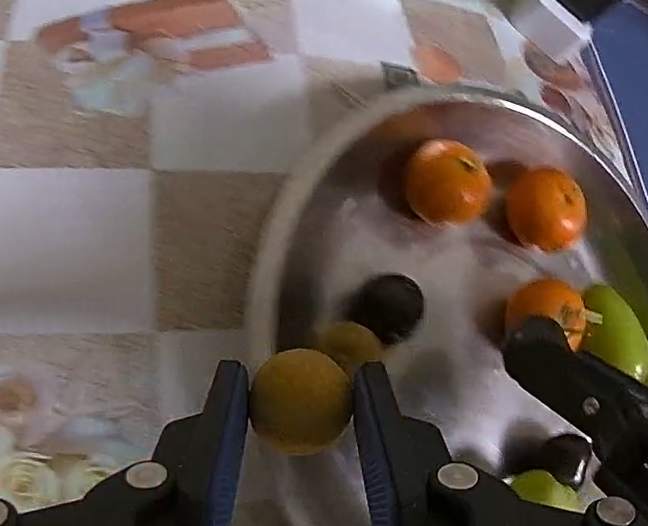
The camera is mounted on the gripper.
Which sits closer to the camera, point (147,228) or the round yellow-brown fruit at (301,401), in this frame? Answer in JSON. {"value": "round yellow-brown fruit at (301,401)"}
dist the round yellow-brown fruit at (301,401) to point (147,228)? Report lengths in cm. Answer in JSON. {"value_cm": 9.9}
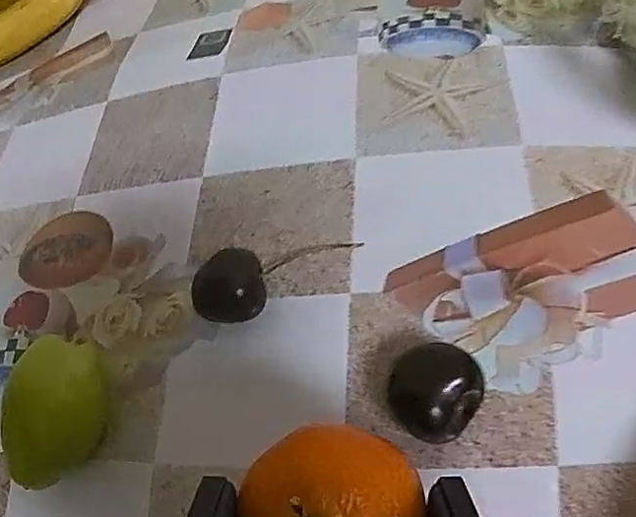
Which sits closer to the camera, point (9,219) or point (331,315), in this frame? Answer in JSON. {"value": "point (331,315)"}
dist the counter at (290,136) to point (226,184)? Report lengths in cm. Answer in JSON. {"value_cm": 3.4}
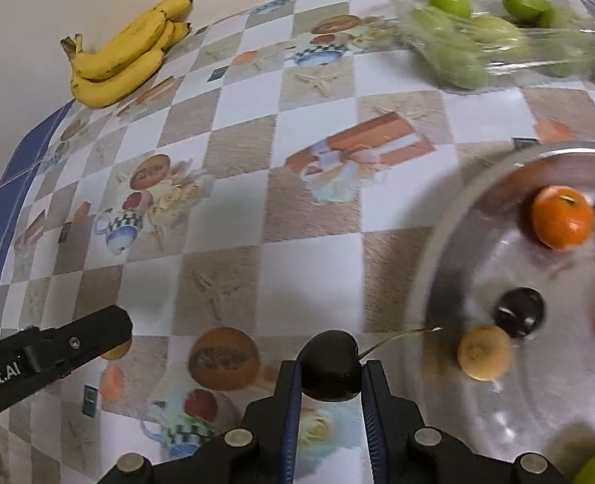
Which sits closer to the camera, the desk at (271,208) or the dark cherry at (330,366), in this frame? Answer in JSON. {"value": "dark cherry"}
dist the desk at (271,208) to the dark cherry at (330,366)? Report lengths in cm. Answer in JSON. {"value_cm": 14.2}
